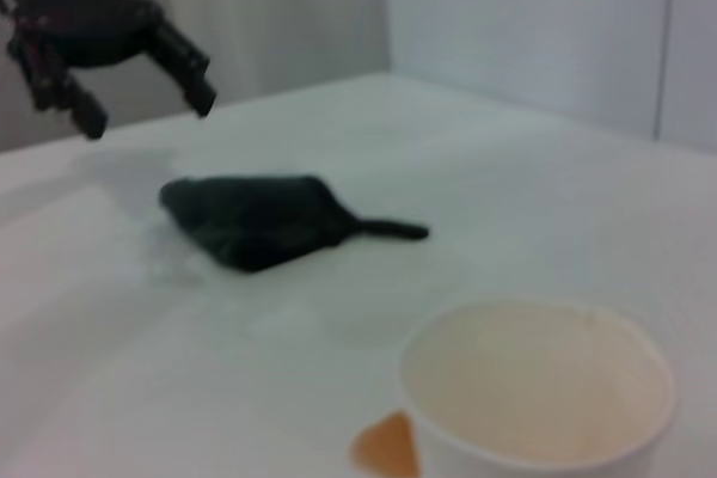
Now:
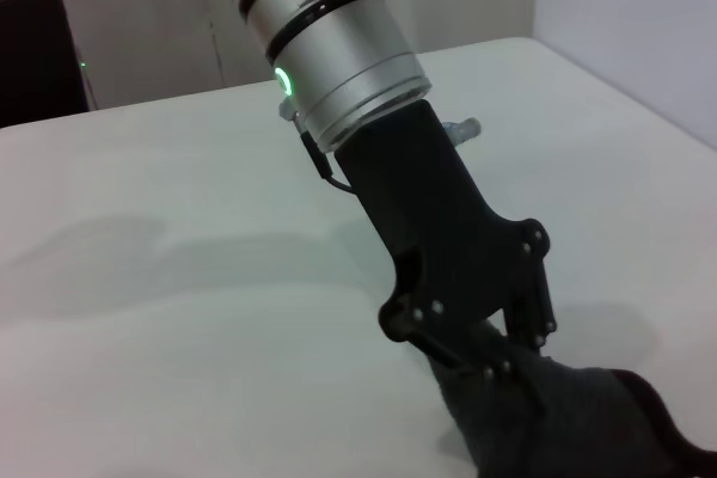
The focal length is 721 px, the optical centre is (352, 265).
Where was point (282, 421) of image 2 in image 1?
[221, 358]
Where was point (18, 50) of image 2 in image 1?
out of view
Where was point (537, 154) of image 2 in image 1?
[421, 140]
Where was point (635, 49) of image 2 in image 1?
[488, 50]
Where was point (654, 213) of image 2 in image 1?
[538, 163]
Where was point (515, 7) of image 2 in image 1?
[367, 70]
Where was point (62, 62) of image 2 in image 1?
out of view
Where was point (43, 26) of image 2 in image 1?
out of view
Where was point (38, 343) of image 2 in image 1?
out of view
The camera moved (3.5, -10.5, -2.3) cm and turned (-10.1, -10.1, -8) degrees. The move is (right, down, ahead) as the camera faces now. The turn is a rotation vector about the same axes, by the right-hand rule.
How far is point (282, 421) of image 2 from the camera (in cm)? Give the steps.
Match in image 1: (221, 358)
Lens distortion: small
With the camera's turn undone = (221, 358) rotated by (10.1, 10.1, 8) degrees = (347, 220)
Disparity in y = 220 - 421 = -201 px
Pixels from centre = 220 - 265 = -45 px
Depth = (focal length * move down - pixels from centre * move ahead) / disparity = (721 * (-10.5) - (-45) * (-2.3)) / (-201) = (-7570.5 - 103.5) / (-201) = -7674 / (-201) = 38.2 cm
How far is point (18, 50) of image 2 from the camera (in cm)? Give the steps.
Match in image 1: out of view, so can't triangulate
Depth ~ 116.9 cm
